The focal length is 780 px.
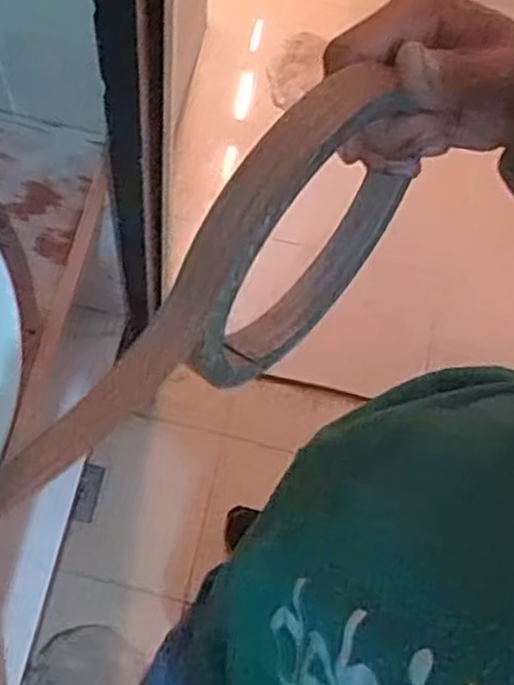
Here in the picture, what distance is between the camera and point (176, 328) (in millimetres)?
325

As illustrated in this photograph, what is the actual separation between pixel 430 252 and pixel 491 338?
0.740ft

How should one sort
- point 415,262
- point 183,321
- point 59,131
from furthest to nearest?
1. point 415,262
2. point 59,131
3. point 183,321

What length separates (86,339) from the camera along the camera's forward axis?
1273mm

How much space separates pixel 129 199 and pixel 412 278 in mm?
562

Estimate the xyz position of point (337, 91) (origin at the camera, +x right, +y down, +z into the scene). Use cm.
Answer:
(3.3, -10.3, 32.3)

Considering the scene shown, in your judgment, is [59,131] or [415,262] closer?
[59,131]

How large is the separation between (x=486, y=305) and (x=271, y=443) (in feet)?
1.47

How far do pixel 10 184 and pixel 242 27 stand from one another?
0.99 metres

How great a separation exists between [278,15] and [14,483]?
5.006 ft

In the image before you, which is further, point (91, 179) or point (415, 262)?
point (415, 262)

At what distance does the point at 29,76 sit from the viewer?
2.314 feet

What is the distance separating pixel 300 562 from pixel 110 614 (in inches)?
40.25

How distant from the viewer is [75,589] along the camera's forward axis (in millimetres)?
1319

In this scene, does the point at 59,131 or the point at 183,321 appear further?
the point at 59,131

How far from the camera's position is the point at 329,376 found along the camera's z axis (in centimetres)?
146.3

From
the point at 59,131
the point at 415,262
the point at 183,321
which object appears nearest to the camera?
the point at 183,321

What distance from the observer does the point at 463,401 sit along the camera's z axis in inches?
18.47

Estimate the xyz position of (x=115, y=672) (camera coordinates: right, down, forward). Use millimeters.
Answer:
(-237, 548, 1304)

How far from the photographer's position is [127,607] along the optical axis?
133.9cm

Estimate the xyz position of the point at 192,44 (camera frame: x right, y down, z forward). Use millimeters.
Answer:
(-132, -606, 1572)

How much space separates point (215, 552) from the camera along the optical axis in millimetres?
1395

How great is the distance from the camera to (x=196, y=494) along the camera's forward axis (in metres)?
1.40
